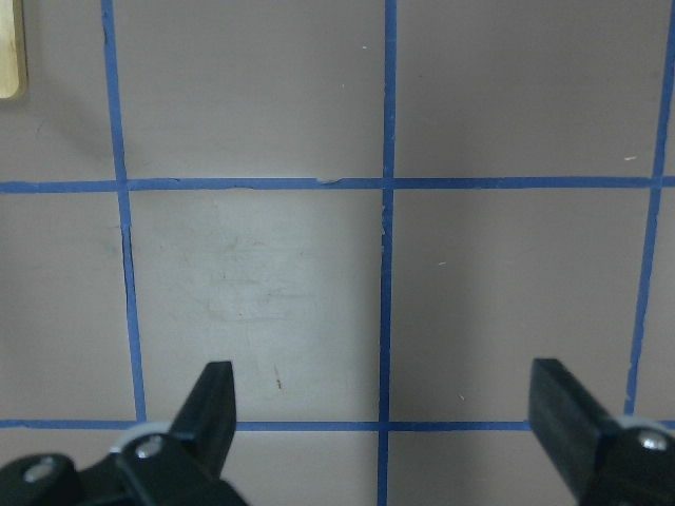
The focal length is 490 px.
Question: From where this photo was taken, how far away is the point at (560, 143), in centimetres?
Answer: 43.2 cm.

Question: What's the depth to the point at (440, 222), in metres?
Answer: 0.446 m.

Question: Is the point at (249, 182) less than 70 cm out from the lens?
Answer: Yes.

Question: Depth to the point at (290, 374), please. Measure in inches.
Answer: 18.7 in.

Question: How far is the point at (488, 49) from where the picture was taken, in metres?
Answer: 0.417 m.

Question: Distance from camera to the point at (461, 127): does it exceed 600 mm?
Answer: No.

